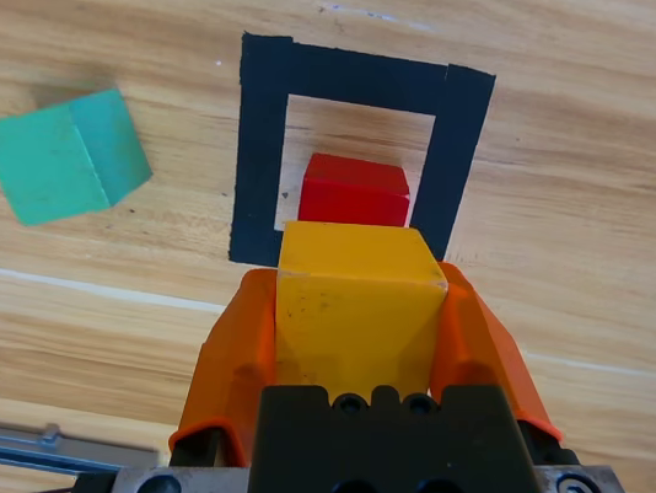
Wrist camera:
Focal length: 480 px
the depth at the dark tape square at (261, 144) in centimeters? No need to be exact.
21 cm
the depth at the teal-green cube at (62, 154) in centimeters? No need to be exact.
18 cm
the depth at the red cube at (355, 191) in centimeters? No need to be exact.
18 cm
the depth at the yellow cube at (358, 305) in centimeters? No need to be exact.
12 cm
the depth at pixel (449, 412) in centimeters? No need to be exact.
8 cm
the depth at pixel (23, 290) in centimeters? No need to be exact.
25 cm
